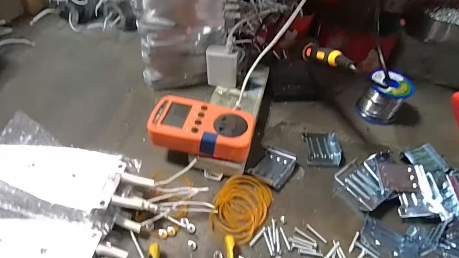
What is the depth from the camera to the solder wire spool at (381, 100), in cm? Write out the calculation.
Edge pixels: (397, 72), (371, 123)
True size across the line of sight ≈ 9.4 cm
Apparent size = √((397 - 371)² + (123 - 72)²) = 57 px
Focal length ≈ 290 px
Depth = focal length × true size / apparent size = 290 × 9.4 / 57 = 47.8 cm
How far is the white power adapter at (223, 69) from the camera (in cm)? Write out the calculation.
Edge pixels: (222, 45), (222, 87)
True size across the line of sight ≈ 6.5 cm
Apparent size = 87 - 45 = 42 px
Depth = focal length × true size / apparent size = 290 × 6.5 / 42 = 44.9 cm
